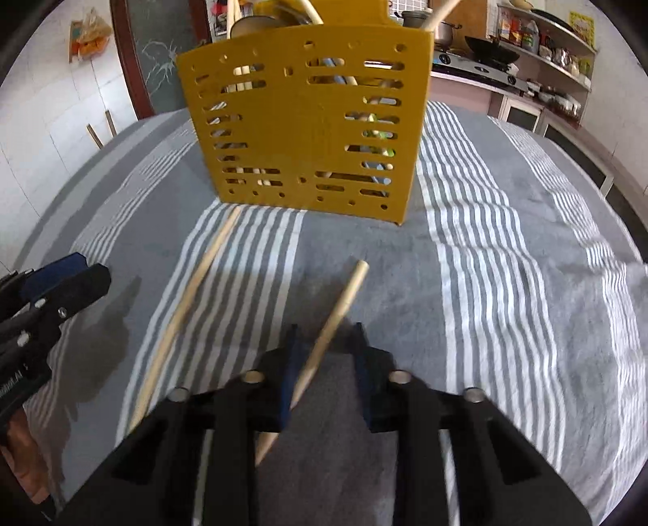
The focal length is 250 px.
The spot at pixel (268, 184) farther than the yellow perforated utensil caddy at (308, 130) by?
[a] 77 mm
[b] 41 mm
[c] 148 mm
[d] 283 mm
=> b
Guess how far the spot at pixel (438, 121) is from the lens.
[a] 501 mm
[b] 283 mm
[c] 160 mm
[d] 885 mm
=> b
From the camera, how far is the spot at pixel (301, 123)?
[a] 537 mm
[b] 126 mm
[c] 61 mm
[d] 260 mm
=> b
